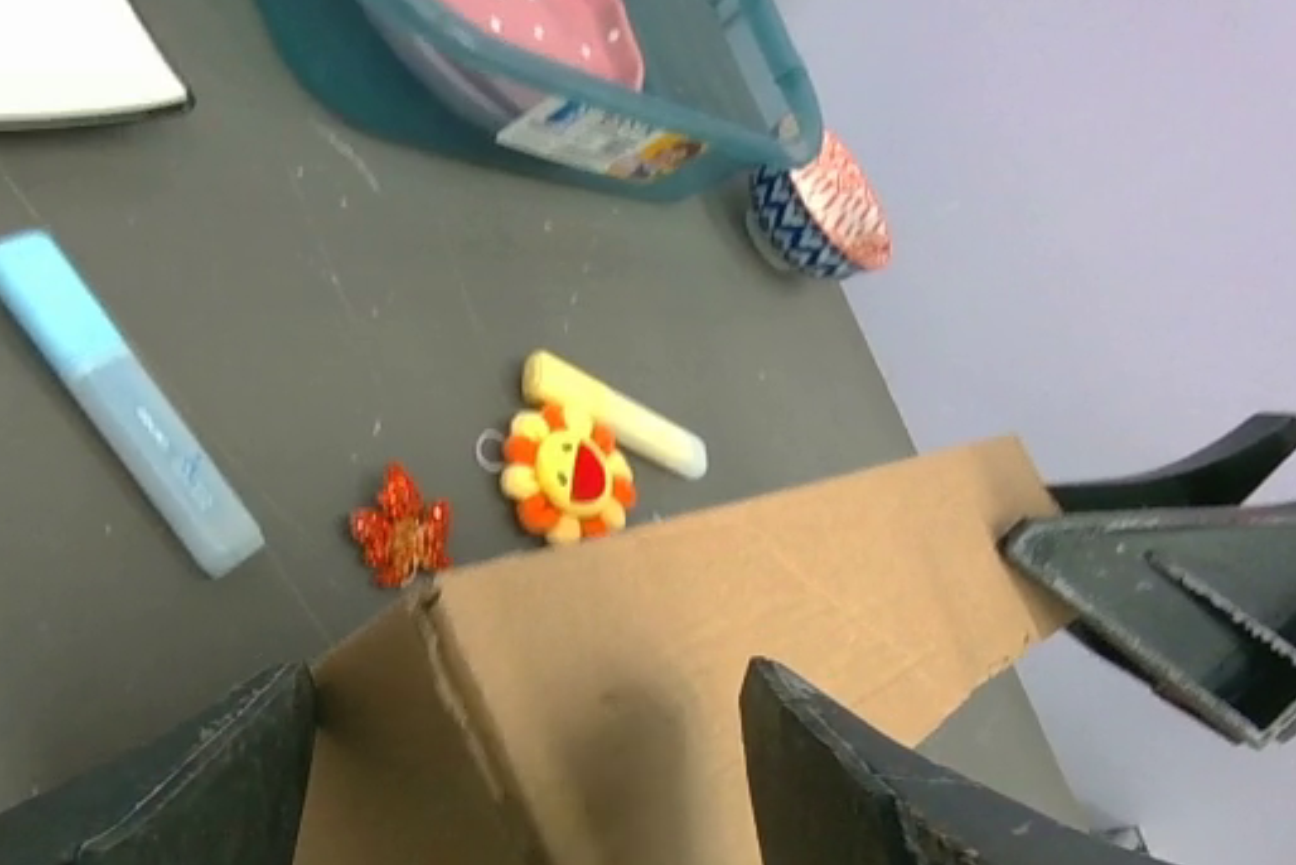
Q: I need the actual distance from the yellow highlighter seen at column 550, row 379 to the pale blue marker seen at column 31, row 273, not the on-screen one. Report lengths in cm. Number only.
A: 21.5
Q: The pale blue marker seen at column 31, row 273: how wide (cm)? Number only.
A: 2.2
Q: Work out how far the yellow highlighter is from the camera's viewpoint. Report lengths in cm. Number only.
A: 43.4
